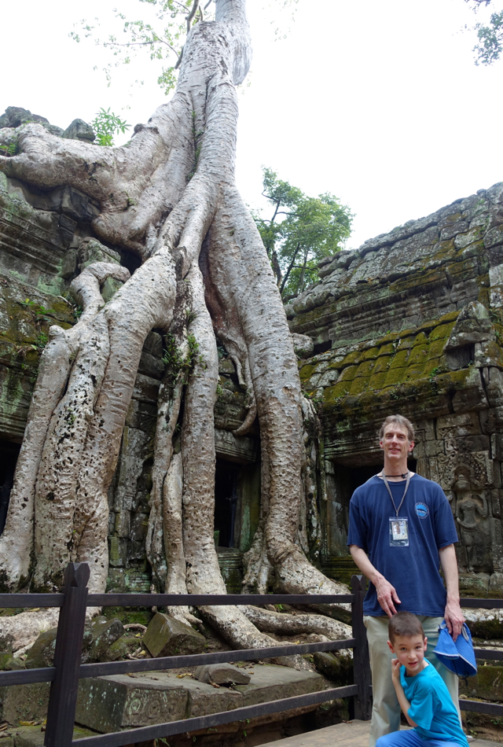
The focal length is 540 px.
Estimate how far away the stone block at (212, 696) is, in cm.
234.8
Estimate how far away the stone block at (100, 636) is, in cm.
284.6
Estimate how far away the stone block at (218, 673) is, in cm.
261.3
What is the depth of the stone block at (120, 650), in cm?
292.0
